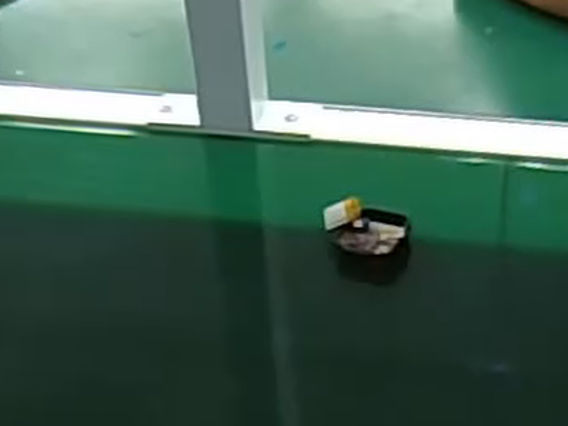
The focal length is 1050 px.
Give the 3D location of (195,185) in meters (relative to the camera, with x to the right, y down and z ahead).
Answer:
(-0.062, -0.019, 0.746)

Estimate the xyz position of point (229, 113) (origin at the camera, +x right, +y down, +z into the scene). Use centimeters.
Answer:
(-3.7, -6.8, 72.0)

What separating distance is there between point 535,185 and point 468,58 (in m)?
0.36

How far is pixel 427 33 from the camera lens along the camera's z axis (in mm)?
857

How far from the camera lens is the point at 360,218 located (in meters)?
0.62

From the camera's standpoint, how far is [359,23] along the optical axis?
86.0 cm

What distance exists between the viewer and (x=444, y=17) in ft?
2.85

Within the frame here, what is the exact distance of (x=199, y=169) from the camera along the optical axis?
0.74m

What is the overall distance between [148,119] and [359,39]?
202 millimetres

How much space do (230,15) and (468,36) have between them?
9.49 inches

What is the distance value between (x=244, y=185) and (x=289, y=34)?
0.522 feet

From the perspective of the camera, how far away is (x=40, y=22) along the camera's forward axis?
90.5 centimetres

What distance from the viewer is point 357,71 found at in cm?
84.1

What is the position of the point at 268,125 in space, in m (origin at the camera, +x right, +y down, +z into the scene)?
(-0.010, -0.061, 0.729)

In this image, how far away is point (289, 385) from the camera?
2.970 feet

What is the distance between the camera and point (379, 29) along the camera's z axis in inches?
33.75
